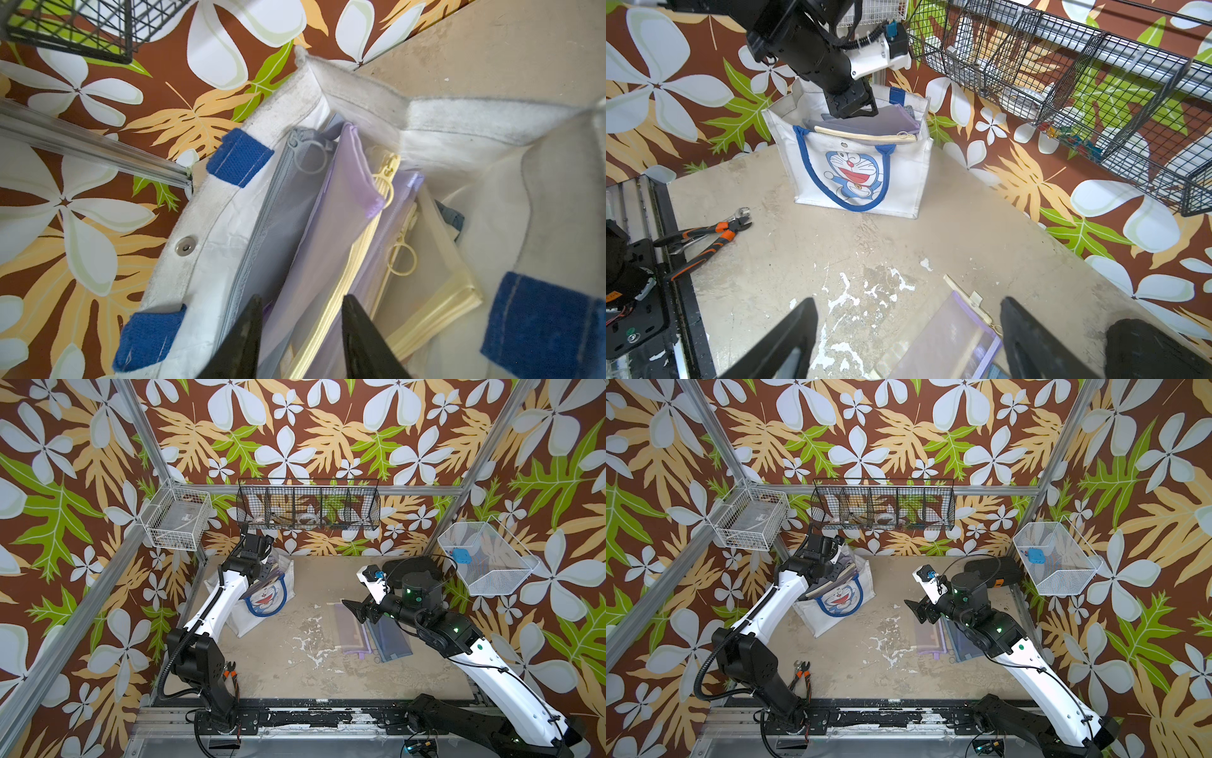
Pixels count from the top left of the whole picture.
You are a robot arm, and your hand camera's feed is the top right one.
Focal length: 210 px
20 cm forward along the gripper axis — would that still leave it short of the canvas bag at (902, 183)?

Yes.

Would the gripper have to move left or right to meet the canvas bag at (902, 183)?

Left.

